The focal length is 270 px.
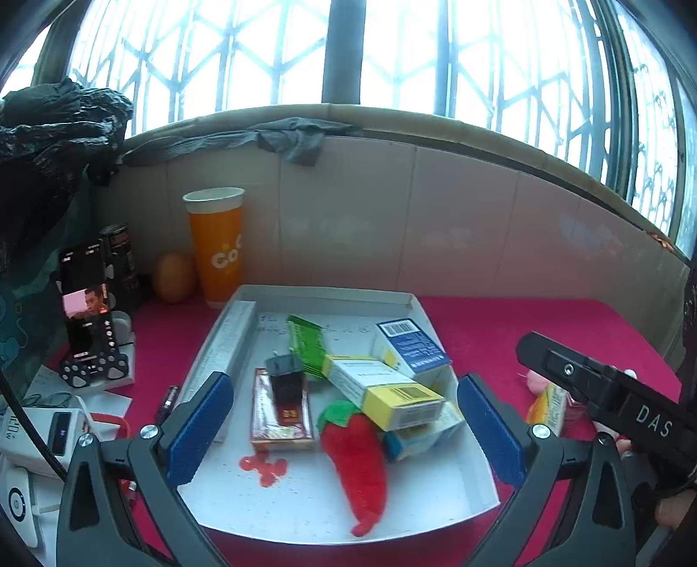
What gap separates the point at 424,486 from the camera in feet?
0.58

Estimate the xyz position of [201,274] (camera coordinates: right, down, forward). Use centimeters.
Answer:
(-20.5, -3.0, 34.5)

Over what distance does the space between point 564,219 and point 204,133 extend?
68.3 centimetres

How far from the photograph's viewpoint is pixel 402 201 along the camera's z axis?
38.5 cm

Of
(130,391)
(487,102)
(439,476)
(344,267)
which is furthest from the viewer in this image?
(487,102)

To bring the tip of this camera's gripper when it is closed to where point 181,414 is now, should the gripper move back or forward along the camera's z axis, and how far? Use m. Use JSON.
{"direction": "back", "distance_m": 0.058}

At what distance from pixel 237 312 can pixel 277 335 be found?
0.208ft

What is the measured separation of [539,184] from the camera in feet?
1.20

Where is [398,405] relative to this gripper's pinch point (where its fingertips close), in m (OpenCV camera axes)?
(0.037, 0.042, 0.042)

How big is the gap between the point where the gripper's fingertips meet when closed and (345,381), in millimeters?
104

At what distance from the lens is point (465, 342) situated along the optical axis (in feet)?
1.17

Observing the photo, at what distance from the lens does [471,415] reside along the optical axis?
0.300 feet

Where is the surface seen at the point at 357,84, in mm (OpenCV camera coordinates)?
(23, -388, 381)

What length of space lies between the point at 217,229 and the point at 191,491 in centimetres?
29.5

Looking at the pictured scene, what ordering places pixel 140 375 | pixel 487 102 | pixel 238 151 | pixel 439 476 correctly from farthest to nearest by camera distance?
1. pixel 487 102
2. pixel 238 151
3. pixel 140 375
4. pixel 439 476

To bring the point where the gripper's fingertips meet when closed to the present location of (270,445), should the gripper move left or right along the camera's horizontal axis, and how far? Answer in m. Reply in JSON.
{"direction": "left", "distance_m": 0.062}

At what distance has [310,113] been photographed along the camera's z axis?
13.03 inches

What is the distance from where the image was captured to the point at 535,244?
42.3 cm

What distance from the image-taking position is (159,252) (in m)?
0.40

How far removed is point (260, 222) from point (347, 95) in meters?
0.29

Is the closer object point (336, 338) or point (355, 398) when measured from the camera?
point (355, 398)

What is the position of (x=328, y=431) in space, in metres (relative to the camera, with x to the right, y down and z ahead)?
(-0.012, 0.102, 0.185)

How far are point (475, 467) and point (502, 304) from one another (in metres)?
0.37

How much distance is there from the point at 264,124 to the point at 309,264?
23.5 cm

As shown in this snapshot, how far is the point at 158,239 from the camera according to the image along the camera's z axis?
1.258 feet

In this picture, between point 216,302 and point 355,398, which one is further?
point 216,302

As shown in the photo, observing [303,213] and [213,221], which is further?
[303,213]
